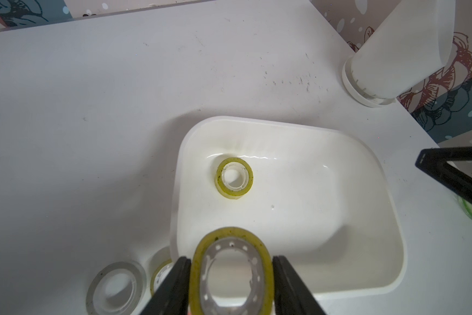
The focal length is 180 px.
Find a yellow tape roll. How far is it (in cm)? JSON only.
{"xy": [233, 192], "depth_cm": 22.3}
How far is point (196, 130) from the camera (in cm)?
19.3
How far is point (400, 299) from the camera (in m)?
0.241
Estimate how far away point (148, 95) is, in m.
0.270
